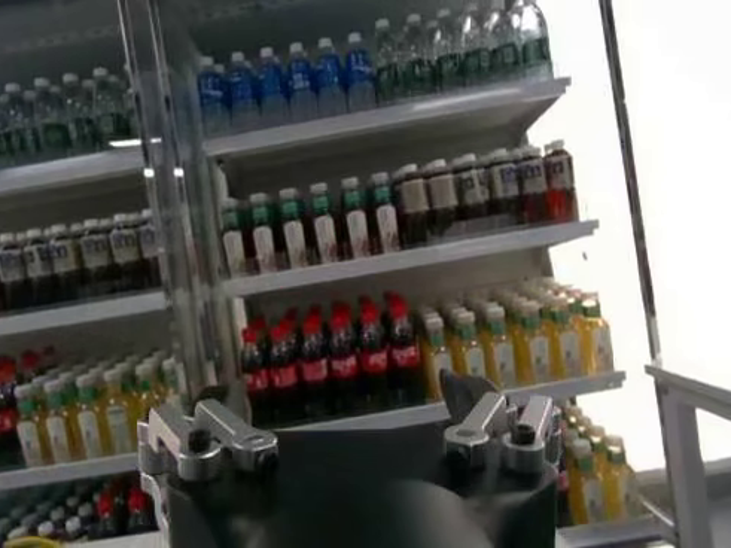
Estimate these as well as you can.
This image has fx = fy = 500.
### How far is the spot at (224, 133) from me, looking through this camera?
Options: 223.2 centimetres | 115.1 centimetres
115.1 centimetres

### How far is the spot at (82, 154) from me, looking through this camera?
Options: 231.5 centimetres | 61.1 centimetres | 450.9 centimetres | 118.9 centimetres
118.9 centimetres

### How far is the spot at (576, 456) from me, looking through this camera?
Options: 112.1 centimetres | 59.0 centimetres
112.1 centimetres

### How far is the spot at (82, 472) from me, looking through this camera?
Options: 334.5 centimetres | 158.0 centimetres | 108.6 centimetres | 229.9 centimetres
108.6 centimetres

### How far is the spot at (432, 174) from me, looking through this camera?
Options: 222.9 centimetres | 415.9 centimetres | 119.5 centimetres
119.5 centimetres

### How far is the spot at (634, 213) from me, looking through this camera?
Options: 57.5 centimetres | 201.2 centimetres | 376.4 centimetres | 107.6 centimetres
107.6 centimetres

